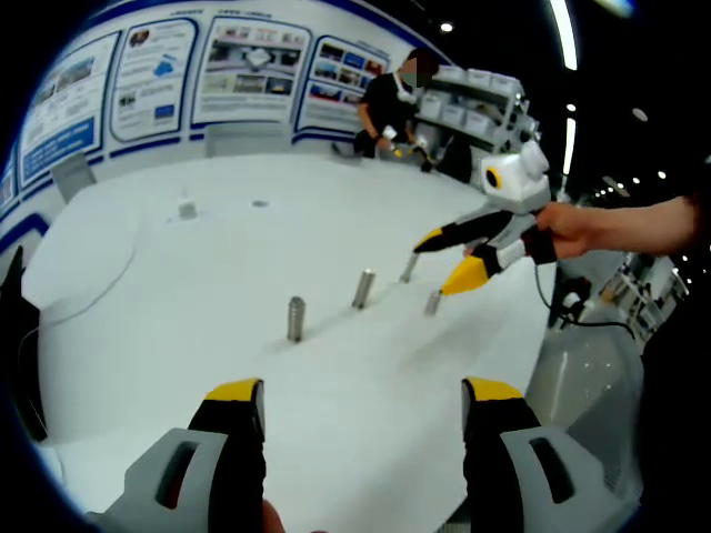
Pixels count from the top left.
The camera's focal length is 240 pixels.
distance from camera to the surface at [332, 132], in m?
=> 2.219 metres.
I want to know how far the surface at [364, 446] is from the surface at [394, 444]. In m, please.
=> 0.028 metres.
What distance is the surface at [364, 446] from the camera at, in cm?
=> 16.5 centimetres.
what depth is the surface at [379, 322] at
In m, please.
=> 0.293 metres.
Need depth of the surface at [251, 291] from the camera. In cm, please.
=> 28.0 centimetres.
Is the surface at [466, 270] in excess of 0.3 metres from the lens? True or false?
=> False.
